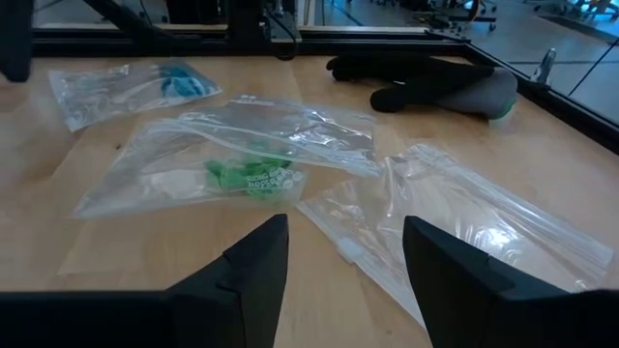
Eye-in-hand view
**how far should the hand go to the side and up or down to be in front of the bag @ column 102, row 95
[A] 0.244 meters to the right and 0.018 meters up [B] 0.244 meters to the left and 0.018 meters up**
B

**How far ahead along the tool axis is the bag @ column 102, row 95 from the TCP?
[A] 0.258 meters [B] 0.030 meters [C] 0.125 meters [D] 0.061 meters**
A

